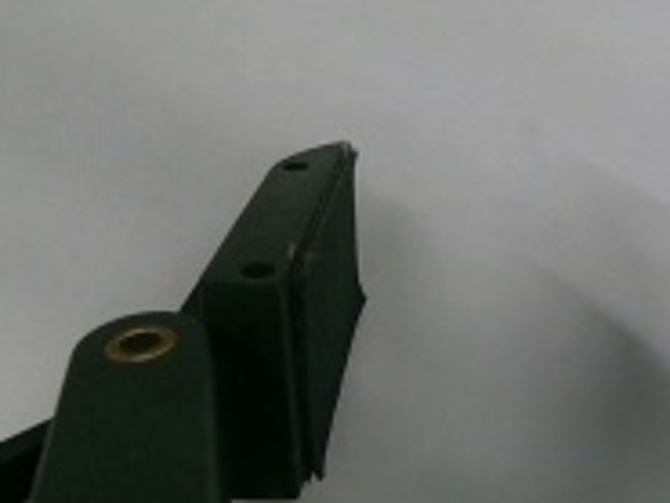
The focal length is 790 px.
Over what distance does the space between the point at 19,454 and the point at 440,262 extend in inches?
2.47

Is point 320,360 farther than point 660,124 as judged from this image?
No

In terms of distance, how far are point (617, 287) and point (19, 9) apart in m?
0.100

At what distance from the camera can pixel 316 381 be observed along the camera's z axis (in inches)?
2.94

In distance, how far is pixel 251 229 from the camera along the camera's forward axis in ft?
0.253

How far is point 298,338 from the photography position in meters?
0.071

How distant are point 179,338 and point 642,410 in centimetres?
6.9

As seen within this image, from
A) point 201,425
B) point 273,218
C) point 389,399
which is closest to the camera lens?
point 201,425

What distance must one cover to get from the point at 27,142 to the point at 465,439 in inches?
2.84

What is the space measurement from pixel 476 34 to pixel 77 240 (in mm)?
72

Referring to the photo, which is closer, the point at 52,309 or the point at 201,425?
the point at 201,425

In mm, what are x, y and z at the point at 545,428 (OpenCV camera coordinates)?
(28, 24, 104)

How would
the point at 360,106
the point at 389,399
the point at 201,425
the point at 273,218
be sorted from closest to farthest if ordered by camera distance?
the point at 201,425, the point at 273,218, the point at 389,399, the point at 360,106

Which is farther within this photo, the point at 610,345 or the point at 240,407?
the point at 610,345

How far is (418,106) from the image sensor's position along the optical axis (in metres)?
0.125

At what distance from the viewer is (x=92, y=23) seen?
0.126 meters

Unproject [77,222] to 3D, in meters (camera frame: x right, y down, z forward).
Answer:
(-0.034, -0.004, 0.111)

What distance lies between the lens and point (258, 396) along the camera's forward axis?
0.070 meters

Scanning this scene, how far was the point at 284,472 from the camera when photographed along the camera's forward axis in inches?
2.86

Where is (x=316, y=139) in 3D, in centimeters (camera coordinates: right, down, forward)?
(-0.2, -1.7, 12.1)

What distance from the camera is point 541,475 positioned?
101mm

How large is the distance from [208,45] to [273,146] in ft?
0.070

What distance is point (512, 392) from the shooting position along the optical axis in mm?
106
